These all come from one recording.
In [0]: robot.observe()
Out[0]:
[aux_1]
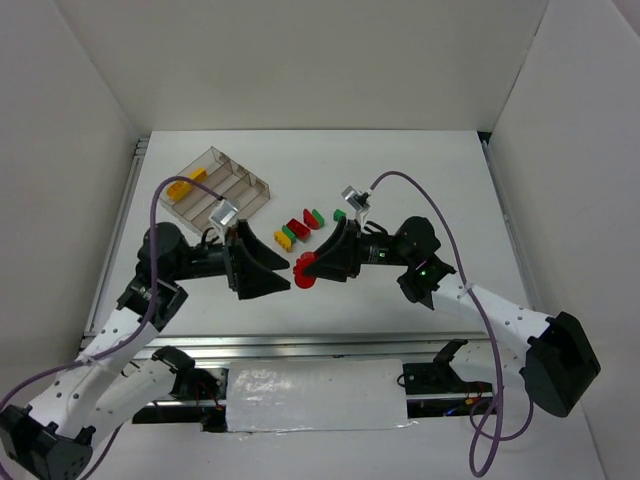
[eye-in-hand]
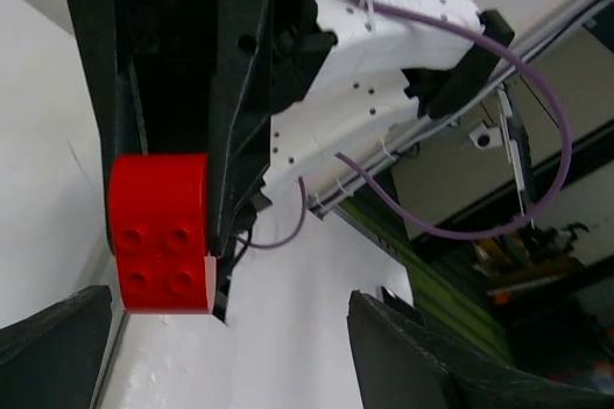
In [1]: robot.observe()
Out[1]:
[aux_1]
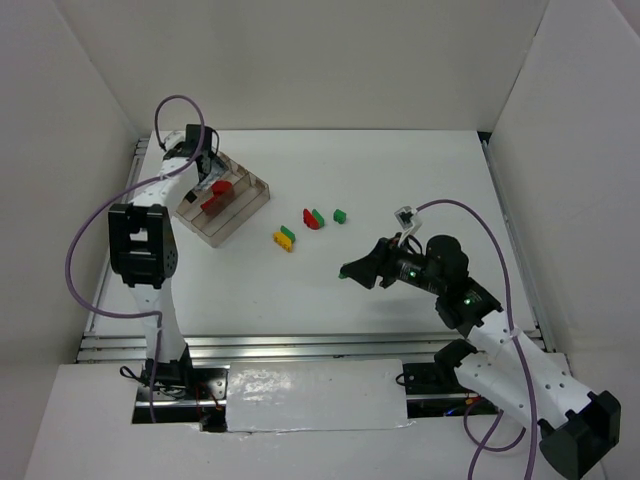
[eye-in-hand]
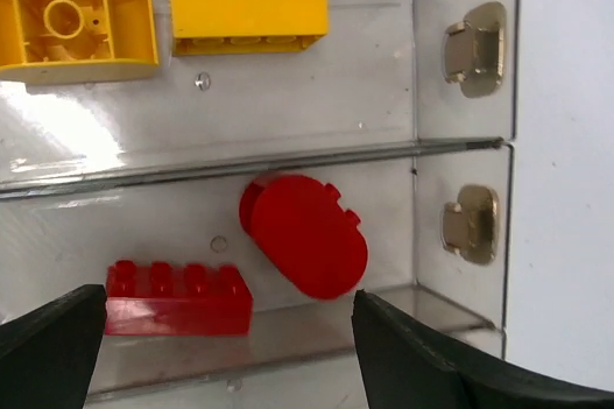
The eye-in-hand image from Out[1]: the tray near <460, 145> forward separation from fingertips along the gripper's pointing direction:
0.067m
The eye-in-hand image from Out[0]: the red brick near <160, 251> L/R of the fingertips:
left
